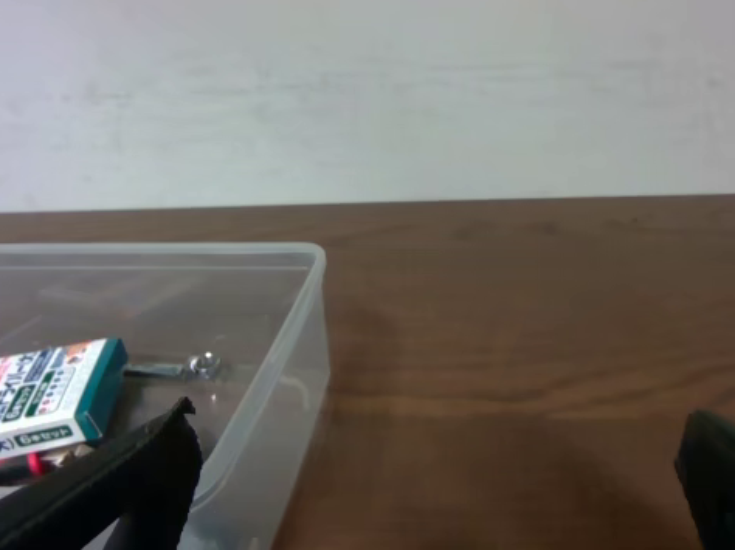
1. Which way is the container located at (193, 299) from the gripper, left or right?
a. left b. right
a
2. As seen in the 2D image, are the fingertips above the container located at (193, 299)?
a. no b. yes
a
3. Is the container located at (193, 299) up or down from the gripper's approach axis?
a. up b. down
b
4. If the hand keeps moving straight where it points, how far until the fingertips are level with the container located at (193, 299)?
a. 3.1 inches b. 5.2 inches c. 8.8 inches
c
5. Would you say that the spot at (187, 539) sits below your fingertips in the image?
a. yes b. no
a
